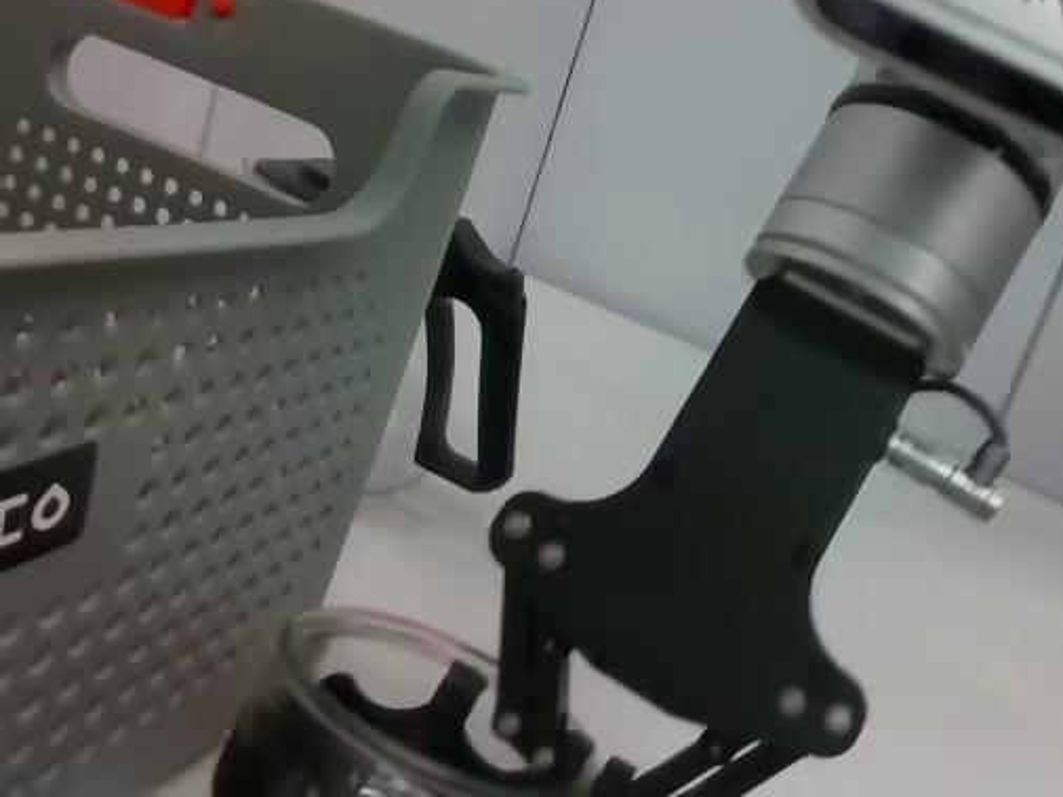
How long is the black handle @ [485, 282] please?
around 102mm
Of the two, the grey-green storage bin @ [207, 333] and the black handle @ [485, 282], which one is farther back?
the black handle
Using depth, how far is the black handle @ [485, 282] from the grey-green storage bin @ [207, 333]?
around 237mm
